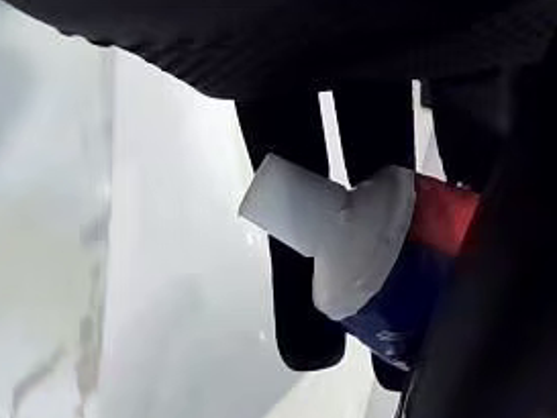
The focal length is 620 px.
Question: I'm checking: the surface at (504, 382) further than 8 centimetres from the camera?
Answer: No

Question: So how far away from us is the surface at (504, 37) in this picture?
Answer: 6.9 centimetres

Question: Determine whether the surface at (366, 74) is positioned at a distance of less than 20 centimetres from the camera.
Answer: Yes

